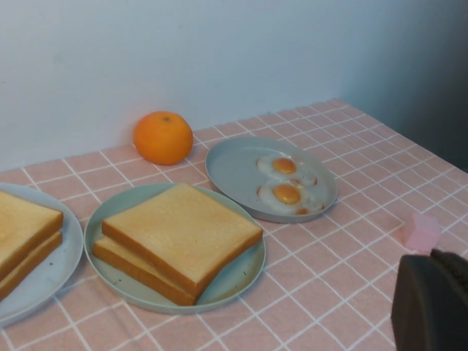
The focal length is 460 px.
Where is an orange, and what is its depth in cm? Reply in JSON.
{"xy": [162, 132], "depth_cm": 63.8}
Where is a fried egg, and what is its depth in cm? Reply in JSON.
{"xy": [281, 168], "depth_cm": 73.4}
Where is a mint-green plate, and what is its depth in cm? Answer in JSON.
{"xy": [237, 277], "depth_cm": 52.9}
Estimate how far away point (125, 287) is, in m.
0.472
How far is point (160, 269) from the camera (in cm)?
46.0
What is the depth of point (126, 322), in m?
0.441
